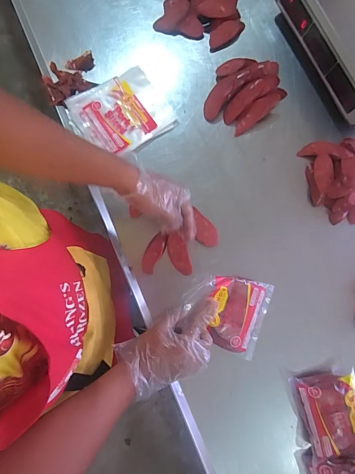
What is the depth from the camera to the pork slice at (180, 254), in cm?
61.2
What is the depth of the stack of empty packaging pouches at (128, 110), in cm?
65.5
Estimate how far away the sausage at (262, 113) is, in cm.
65.7
